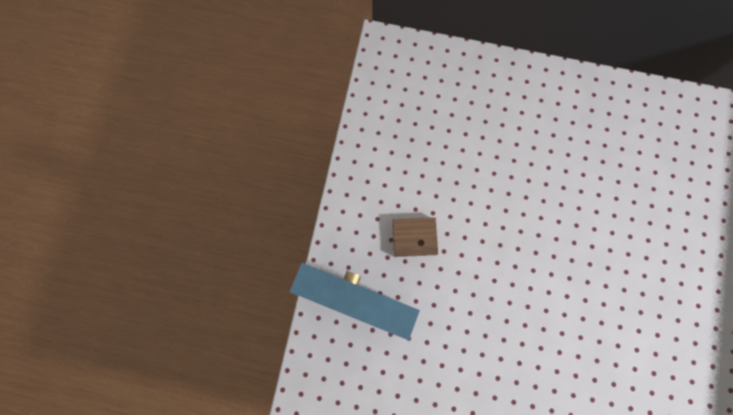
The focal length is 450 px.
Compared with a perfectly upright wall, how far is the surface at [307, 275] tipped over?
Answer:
90 deg.
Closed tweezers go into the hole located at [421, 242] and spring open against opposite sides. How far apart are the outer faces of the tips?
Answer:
0.5 inches.
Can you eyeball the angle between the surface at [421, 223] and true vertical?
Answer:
90 deg.
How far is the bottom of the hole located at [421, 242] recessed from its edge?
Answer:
0.4 inches.
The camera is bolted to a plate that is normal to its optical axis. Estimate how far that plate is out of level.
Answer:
11 deg.
